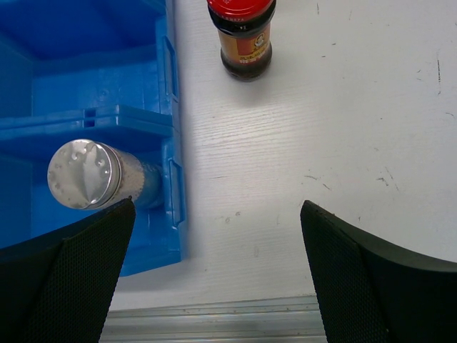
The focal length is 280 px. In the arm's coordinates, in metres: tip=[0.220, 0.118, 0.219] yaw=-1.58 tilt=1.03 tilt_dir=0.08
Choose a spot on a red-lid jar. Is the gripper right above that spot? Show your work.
Red-lid jar: pixel (241, 21)
Going straight down, the gripper lands at: (245, 210)
Error right in the image ≈ 0.005 m
Error up in the image ≈ 0.169 m
Image right, in the arm's axes = (cos(yaw), sin(yaw)) = (cos(-1.58), sin(-1.58)) = (-0.009, -1.000)
Image up, in the arm's axes = (-sin(yaw), cos(yaw)) = (1.000, -0.009)
Move = error right × image right + error up × image up = 0.005 × (-0.009, -1.000) + 0.169 × (1.000, -0.009) = (0.169, -0.007) m
Target = tip + move = (0.220, 0.118) + (0.169, -0.007) = (0.389, 0.111) m
Distance to move = √(0.169² + (-0.007)²) = 0.169 m
Lined up (within 0.02 m)? 0.169 ≥ 0.02, so no
